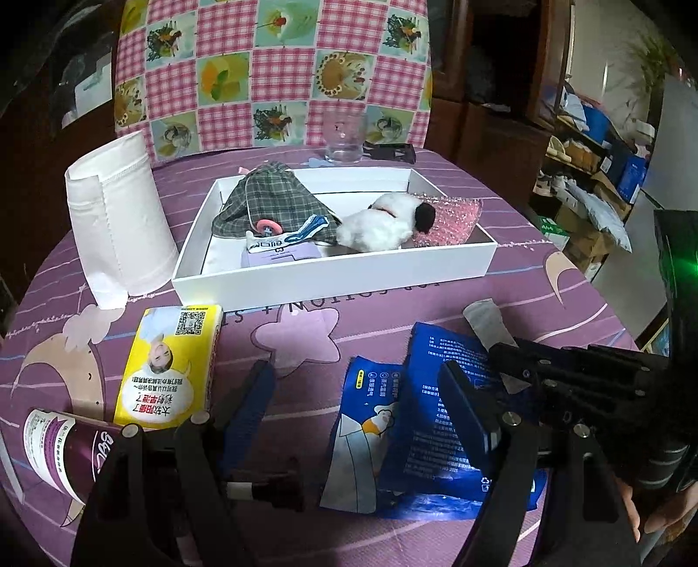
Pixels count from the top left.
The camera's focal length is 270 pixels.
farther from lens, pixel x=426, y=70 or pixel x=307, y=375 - pixel x=426, y=70
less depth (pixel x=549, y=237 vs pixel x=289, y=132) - pixel x=289, y=132
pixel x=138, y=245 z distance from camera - 16.9cm
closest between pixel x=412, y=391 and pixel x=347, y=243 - pixel x=412, y=391
